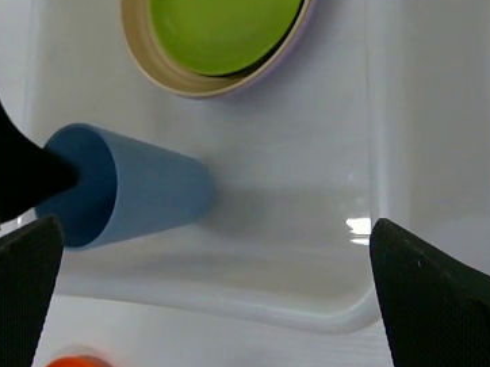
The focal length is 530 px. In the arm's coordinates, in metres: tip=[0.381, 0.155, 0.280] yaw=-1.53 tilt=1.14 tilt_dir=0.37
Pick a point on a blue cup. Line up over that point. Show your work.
Blue cup: at (137, 190)
Where the gripper would land: (452, 240)
Offset right in the image ≈ -0.175 m
Offset up in the image ≈ 0.035 m
Image right, in the arm's axes = (cos(yaw), sin(yaw)) = (cos(-1.53), sin(-1.53)) = (0.041, -0.999)
Image up, in the arm's axes = (-sin(yaw), cos(yaw)) = (0.999, 0.041)
Move = offset right * image right + offset up * image up = -0.175 * (0.041, -0.999) + 0.035 * (0.999, 0.041) = (0.028, 0.176) m
New position = tip + move = (0.381, 0.155) + (0.028, 0.176) = (0.409, 0.331) m
Length of the move = sqrt(0.028^2 + 0.176^2) = 0.178 m
Lined up before the move (within 0.02 m)? 0.178 >= 0.02, so no
